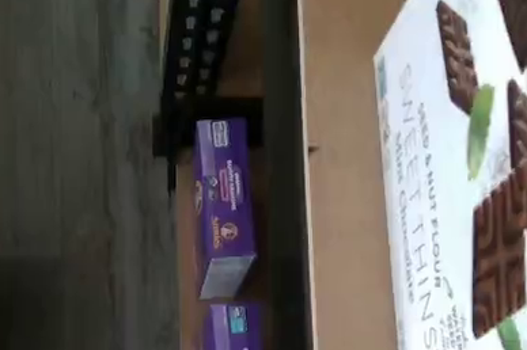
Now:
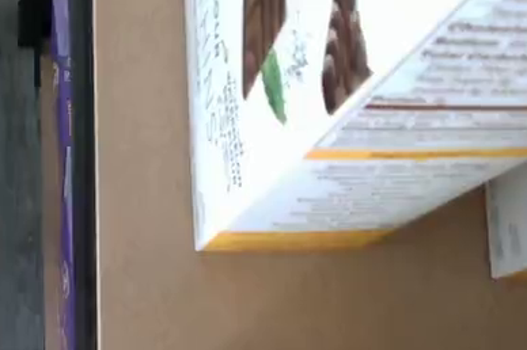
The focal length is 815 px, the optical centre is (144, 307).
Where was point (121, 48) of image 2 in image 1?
[334, 255]
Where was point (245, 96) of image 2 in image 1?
[476, 336]
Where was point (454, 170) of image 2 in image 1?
out of view
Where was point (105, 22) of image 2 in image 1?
[320, 234]
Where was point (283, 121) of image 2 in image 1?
out of view
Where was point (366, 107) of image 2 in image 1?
out of view
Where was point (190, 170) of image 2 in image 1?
out of view
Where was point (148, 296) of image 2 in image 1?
out of view
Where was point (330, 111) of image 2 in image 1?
out of view
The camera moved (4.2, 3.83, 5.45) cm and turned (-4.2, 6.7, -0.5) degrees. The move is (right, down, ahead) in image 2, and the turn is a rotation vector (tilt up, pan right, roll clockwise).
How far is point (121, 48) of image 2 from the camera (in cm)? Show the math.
Same point in image 1: (334, 255)
Lens distortion: small
Corrected for the turn = (334, 255) rotated by (4.2, -6.7, 0.5) degrees = (237, 197)
Parallax in y = 197 − 48 = 149 px
Pixels from centre = 197 − 307 = -110 px
Depth = (focal length × move down − pixels from centre × move ahead) / parallax = (815 × 3.83 − (-110) × 5.45) / 149 = (3121.45 − (-599.5)) / 149 = 3720.95 / 149 = 25.0 cm
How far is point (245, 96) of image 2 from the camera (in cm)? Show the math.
Same point in image 1: (476, 336)
Lens distortion: small
Corrected for the turn = (476, 336) rotated by (4.2, -6.7, 0.5) degrees = (369, 279)
Parallax in y = 279 − 96 = 183 px
Pixels from centre = 279 − 307 = -28 px
Depth = (focal length × move down − pixels from centre × move ahead) / parallax = (815 × 3.83 − (-28) × 5.45) / 183 = (3121.45 − (-152.6)) / 183 = 3274.05 / 183 = 17.9 cm
